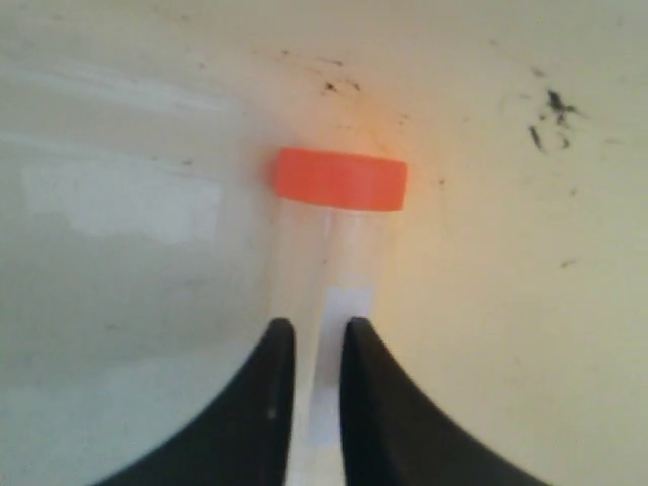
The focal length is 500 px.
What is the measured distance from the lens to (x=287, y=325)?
0.369ft

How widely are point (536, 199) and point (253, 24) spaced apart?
11.3cm

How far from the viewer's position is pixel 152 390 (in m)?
0.123

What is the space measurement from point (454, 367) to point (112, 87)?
5.28 inches

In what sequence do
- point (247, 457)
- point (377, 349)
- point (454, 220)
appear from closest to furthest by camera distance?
point (247, 457), point (377, 349), point (454, 220)

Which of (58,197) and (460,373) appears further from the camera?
(460,373)

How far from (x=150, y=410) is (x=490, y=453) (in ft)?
0.287

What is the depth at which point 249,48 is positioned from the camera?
0.123 meters

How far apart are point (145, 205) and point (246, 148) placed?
0.090 ft

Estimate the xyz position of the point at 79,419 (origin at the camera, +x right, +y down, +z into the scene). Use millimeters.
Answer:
(-56, 46, 117)

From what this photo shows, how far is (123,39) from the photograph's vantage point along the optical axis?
0.358 ft

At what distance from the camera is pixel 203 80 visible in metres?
0.117

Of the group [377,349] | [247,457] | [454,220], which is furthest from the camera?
[454,220]

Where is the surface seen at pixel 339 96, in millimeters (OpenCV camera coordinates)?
(5, -33, 133)

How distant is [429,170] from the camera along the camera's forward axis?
0.497ft

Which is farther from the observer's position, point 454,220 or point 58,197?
point 454,220

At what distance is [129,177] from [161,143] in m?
0.011

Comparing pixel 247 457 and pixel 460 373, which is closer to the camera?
pixel 247 457

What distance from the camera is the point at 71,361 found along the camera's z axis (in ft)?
0.372

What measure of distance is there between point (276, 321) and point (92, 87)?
0.212 feet

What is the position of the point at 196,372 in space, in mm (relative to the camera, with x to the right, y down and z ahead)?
(-32, 38, 127)

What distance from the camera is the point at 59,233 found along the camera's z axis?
0.109m

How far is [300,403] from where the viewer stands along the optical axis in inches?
5.49
